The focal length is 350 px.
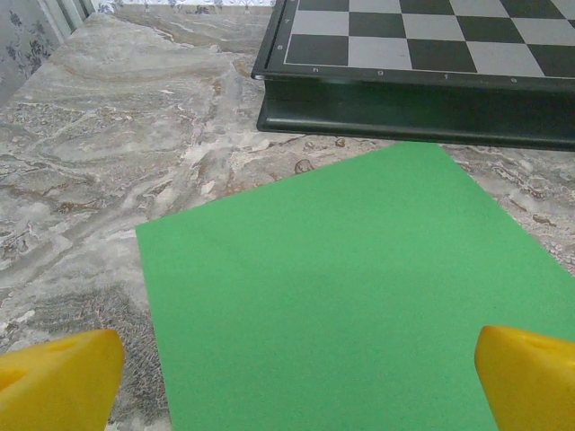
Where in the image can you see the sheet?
[341,287]

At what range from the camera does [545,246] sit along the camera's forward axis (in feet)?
0.608

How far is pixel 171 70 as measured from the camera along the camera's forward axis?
0.297m

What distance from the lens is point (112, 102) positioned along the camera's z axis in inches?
10.62

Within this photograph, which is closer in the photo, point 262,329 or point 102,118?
point 262,329

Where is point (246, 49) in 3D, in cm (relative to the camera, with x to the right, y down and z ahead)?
(-4.1, -15.0, 31.6)

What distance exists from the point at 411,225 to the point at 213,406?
133 mm

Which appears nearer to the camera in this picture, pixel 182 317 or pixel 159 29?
pixel 182 317

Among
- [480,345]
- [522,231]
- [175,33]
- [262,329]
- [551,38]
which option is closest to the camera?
[480,345]

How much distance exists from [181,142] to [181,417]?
16.8 cm

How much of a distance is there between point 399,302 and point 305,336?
48 millimetres

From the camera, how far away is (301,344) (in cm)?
15.6

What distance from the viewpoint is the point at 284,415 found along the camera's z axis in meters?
0.139

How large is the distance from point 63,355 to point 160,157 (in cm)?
17.4

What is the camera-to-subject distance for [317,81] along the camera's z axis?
8.44 inches

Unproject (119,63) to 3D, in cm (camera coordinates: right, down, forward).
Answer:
(-15.1, -13.4, 30.6)

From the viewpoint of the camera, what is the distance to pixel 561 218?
0.196m

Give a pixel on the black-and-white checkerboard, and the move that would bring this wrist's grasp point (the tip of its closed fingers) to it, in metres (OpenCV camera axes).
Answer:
(422,54), offset (0.084, -0.141, 0.136)

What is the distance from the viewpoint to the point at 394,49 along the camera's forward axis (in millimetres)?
233
